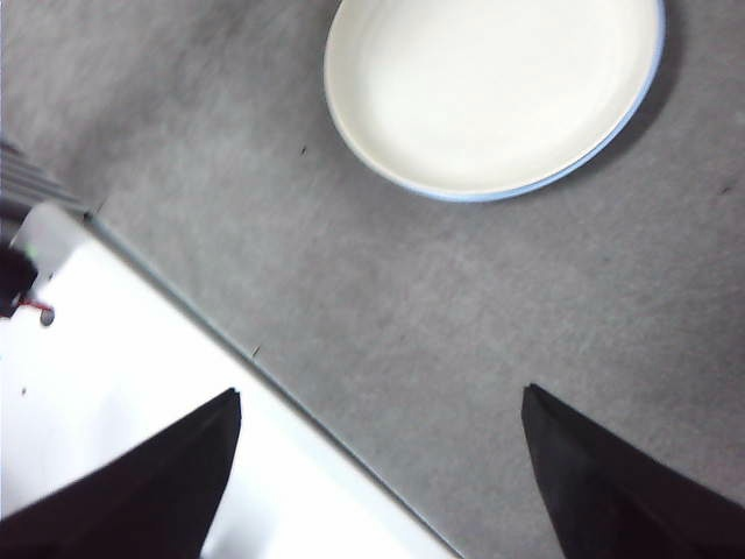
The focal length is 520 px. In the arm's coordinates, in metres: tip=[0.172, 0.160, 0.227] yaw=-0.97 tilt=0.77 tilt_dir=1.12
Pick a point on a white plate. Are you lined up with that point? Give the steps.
White plate: at (469, 99)
Where the gripper would land if it went straight down: (534, 420)
Error right in the picture ≈ -0.026 m
Error up in the picture ≈ 0.207 m
Picture right, in the arm's axes = (cos(yaw), sin(yaw)) = (cos(-0.97), sin(-0.97)) = (0.565, -0.825)
Picture up, in the arm's axes = (-sin(yaw), cos(yaw)) = (0.825, 0.565)
Move = error right × picture right + error up × picture up = -0.026 × (0.565, -0.825) + 0.207 × (0.825, 0.565) = (0.156, 0.138) m
New position = tip + move = (0.172, 0.160) + (0.156, 0.138) = (0.328, 0.298) m
Distance to move = √(0.156² + 0.138²) = 0.208 m
Lined up (within 0.02 m)? 0.208 ≥ 0.02, so no
